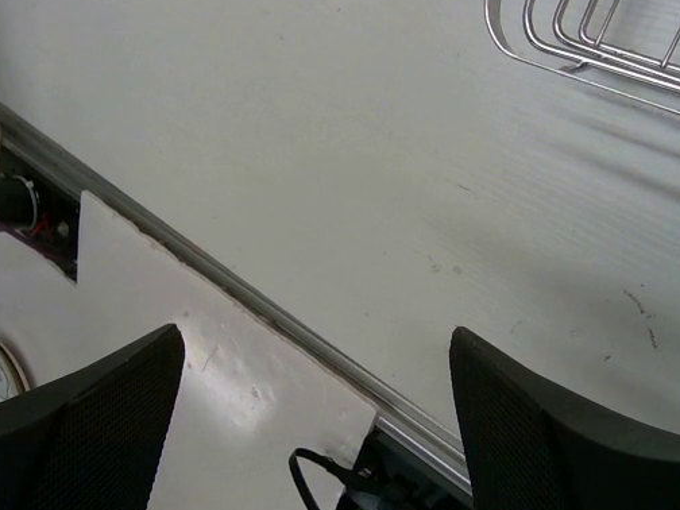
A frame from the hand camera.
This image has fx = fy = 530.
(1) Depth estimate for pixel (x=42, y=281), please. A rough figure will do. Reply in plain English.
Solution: Pixel (x=42, y=281) has a depth from the camera of 685 mm.
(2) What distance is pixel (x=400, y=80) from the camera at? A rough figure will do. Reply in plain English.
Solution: The z-distance from the camera to pixel (x=400, y=80) is 340 mm.
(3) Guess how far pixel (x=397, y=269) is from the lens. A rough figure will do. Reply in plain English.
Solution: Pixel (x=397, y=269) has a depth from the camera of 366 mm.
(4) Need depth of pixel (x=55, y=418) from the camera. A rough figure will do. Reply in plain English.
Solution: The depth of pixel (x=55, y=418) is 81 mm.
